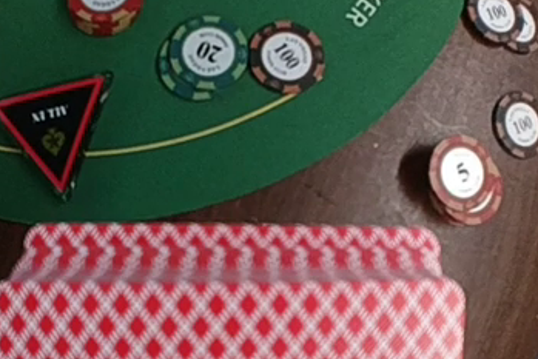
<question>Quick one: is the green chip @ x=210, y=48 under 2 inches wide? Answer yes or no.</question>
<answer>yes</answer>
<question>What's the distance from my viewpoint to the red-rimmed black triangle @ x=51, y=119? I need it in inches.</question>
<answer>I'd estimate 9.6 inches.</answer>
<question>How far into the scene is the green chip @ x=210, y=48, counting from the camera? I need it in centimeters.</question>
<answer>25.0 centimeters or so.</answer>
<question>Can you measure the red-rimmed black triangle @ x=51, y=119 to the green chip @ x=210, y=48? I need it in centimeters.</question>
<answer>Approximately 8.7 centimeters.</answer>
